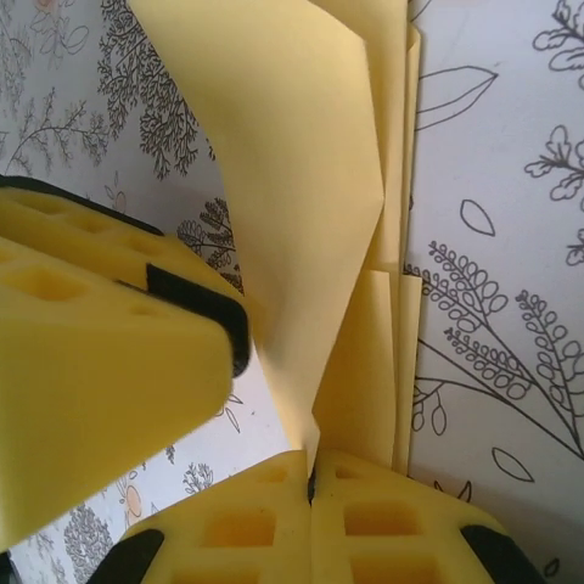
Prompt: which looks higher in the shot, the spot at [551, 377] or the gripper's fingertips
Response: the spot at [551, 377]

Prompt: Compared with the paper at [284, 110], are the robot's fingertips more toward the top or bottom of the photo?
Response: bottom

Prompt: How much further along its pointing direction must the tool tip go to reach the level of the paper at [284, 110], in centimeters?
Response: 2.8 cm

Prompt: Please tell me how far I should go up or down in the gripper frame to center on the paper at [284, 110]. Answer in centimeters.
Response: 6.5 cm up

